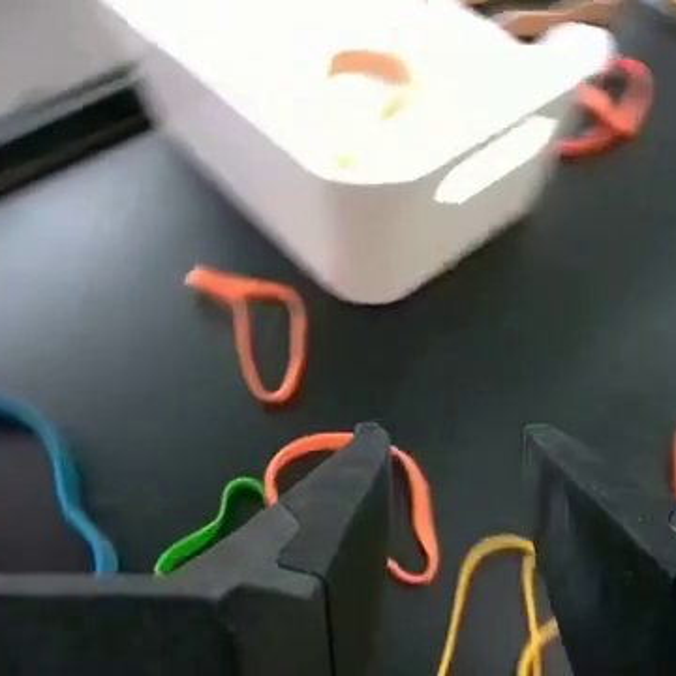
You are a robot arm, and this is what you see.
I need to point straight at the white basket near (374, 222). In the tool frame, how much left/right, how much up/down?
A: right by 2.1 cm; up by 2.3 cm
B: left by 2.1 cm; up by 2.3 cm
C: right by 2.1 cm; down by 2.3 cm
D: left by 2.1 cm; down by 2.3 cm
B

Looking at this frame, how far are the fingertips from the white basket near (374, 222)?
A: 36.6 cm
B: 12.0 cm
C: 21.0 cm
B

